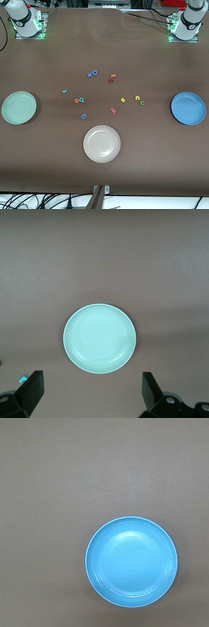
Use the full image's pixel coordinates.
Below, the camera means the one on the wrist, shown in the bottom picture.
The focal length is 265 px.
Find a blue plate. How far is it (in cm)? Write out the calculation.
Location: (132, 561)
Edge pixels: (85, 562), (178, 562)
Size in the image = 178 - 85 = 93 px
Actual size: about 19.8 cm
Depth = focal length * actual size / size in the image = 265 * 19.8 / 93 = 56.4 cm
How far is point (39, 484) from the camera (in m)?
0.573
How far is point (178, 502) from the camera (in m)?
0.571
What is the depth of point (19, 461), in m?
0.568
